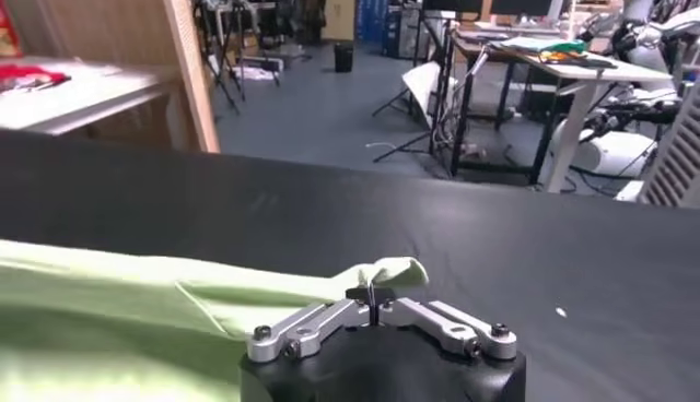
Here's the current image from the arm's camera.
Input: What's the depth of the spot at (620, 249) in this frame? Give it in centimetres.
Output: 37.0
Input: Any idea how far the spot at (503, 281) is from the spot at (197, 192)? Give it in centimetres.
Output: 36.2
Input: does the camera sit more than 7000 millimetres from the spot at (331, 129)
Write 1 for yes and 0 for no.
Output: 0
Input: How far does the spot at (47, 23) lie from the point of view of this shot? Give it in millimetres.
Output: 1251
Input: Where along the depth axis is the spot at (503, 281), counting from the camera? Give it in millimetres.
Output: 327
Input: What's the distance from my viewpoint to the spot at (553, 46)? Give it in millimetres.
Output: 1410
